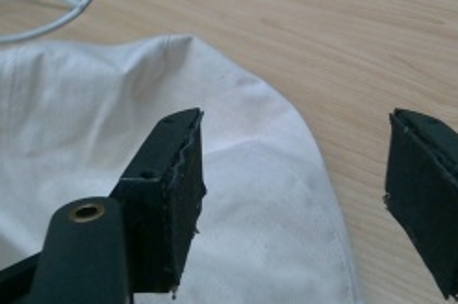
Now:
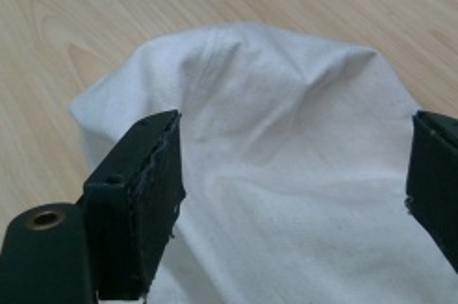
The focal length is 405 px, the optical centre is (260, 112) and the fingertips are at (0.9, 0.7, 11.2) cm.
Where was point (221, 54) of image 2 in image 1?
[25, 67]
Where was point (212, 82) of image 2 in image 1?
[26, 96]
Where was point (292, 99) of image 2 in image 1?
[114, 91]
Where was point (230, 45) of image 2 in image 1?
[33, 57]
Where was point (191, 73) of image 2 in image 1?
out of view
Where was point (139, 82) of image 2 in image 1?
out of view
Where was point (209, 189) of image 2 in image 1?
[49, 200]
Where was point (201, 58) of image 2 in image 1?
[3, 74]
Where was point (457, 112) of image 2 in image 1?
[297, 74]
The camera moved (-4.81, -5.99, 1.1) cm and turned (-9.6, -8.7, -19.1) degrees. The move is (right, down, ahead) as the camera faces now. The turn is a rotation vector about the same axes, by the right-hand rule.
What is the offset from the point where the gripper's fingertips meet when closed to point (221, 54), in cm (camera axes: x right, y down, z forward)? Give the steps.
Same point in image 1: (25, 67)
Lens distortion: small
With the camera's turn undone = (25, 67) rotated by (9.6, 8.7, 19.1) degrees = (129, -61)
Parallax in y = -61 − 54 = -115 px
Pixels from centre = -61 − 112 = -173 px
Depth = (focal length × move down − pixels from centre × move ahead) ÷ parallax = (405 × (-5.99) − (-173) × 1.1) ÷ (-115) = (-2425.95 − (-190.3)) ÷ (-115) = -2235.65 ÷ (-115) = 19.4 cm
Right of the camera = (x − centre x) × depth ÷ focal length = (221 − 260) × 19.4 ÷ 405 = -1.9 cm
Down from the camera = (y − centre y) × depth ÷ focal length = (54 − 112) × 19.4 ÷ 405 = -2.8 cm
From the fingertips = (right, down, depth) − fingertips = (-1.9, -2.8, 19.4) − (0.9, 0.7, 11.2) = (-2.8, -3.5, 8.2) cm
Between the fingers? no
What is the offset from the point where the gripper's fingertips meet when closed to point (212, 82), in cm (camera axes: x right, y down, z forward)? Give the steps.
Same point in image 1: (26, 96)
Lens distortion: small
With the camera's turn undone = (26, 96) rotated by (9.6, 8.7, 19.1) degrees = (123, -32)
Parallax in y = -32 − 82 = -114 px
Pixels from centre = -32 − 112 = -144 px
Depth = (focal length × move down − pixels from centre × move ahead) ÷ parallax = (405 × (-5.99) − (-144) × 1.1) ÷ (-114) = (-2425.95 − (-158.4)) ÷ (-114) = -2267.55 ÷ (-114) = 19.9 cm
Right of the camera = (x − centre x) × depth ÷ focal length = (212 − 260) × 19.9 ÷ 405 = -2.4 cm
Down from the camera = (y − centre y) × depth ÷ focal length = (82 − 112) × 19.9 ÷ 405 = -1.5 cm
From the fingertips = (right, down, depth) − fingertips = (-2.4, -1.5, 19.9) − (0.9, 0.7, 11.2) = (-3.3, -2.2, 8.7) cm
Between the fingers? no
